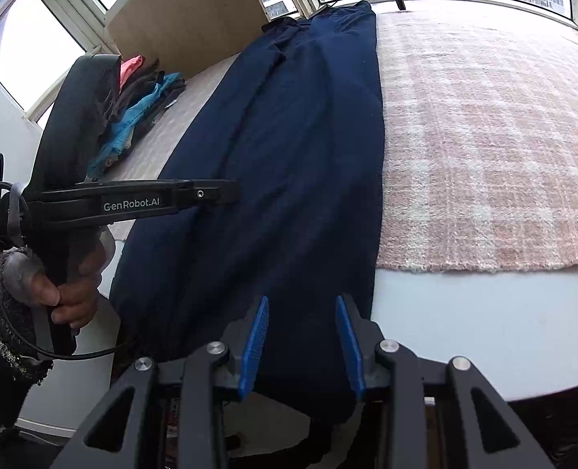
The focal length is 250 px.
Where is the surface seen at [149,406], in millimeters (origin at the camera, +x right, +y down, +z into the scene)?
(-45, 54, 55)

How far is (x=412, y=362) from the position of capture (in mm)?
66

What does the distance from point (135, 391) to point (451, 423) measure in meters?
0.102

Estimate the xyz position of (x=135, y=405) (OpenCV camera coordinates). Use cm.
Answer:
(-4.9, 5.3, 5.2)

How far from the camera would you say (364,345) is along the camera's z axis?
0.080m

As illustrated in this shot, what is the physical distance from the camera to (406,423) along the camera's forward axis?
0.044 meters

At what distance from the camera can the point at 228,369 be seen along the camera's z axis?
73 mm

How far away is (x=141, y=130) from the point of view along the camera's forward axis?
1.557ft

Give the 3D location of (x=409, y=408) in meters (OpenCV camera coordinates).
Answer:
(0.032, 0.048, 0.049)

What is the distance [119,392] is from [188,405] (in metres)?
0.030

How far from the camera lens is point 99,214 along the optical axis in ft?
0.325

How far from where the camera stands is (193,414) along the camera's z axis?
50mm

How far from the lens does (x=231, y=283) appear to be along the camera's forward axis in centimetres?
16.0

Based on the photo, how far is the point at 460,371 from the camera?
5.9 cm
